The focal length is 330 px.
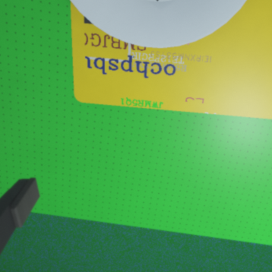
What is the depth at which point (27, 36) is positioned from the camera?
1.353 feet

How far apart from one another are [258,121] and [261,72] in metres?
0.068

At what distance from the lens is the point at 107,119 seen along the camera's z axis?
0.449 meters

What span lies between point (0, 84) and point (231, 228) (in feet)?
1.277

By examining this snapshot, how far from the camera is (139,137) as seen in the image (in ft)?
1.496

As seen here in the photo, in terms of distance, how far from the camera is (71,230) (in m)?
1.366

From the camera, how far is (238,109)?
419mm

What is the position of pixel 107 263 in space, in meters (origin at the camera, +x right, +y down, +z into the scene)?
(-0.115, 0.529, 1.426)

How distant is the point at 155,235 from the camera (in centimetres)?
133.2

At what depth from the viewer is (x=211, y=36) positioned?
0.383 metres

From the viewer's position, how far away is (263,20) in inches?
14.43

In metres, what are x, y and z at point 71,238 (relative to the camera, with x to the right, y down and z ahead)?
(-0.256, 0.411, 1.386)

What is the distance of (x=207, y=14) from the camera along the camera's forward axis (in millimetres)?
360

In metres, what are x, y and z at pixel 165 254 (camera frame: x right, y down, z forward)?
(0.122, 0.486, 1.372)

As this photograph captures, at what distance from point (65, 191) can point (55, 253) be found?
102.8cm

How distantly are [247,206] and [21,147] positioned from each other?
13.25 inches
